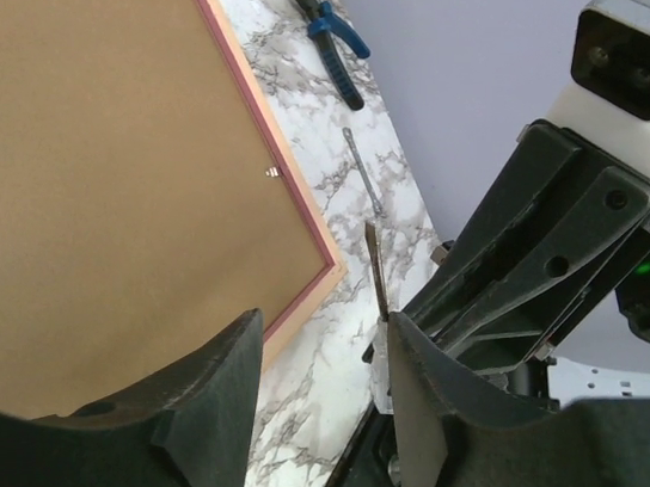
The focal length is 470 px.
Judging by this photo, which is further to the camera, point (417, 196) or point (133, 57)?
point (417, 196)

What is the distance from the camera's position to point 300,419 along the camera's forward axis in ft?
1.218

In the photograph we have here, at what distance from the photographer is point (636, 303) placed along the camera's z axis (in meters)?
0.268

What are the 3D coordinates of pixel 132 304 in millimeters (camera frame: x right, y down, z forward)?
(-110, 35, 270)

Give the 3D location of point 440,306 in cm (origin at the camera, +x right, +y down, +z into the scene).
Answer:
(4.9, 2.7, 19.6)

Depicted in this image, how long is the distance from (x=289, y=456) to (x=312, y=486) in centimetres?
3.6

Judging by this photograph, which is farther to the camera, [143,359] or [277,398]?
[277,398]

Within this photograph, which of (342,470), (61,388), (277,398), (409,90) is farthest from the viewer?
(409,90)

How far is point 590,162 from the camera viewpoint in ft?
0.600

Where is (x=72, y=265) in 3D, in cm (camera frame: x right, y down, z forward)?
(-13.2, 1.2, 24.9)

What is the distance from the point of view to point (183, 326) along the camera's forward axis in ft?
0.964

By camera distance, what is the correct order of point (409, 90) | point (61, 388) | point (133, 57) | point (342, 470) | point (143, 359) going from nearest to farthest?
point (61, 388), point (143, 359), point (133, 57), point (342, 470), point (409, 90)

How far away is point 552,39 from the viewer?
22.37 inches

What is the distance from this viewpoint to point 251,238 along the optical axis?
0.364m

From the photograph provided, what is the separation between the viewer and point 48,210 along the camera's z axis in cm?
24.6

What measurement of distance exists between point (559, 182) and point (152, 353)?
0.231 m

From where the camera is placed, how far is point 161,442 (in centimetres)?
6.6

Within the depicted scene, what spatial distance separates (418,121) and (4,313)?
573mm

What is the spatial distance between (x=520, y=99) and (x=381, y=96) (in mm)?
188

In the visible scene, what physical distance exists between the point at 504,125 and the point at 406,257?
0.741ft

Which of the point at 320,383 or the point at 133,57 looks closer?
the point at 133,57

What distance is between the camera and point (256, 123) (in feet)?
1.318

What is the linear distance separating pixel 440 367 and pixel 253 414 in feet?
0.201
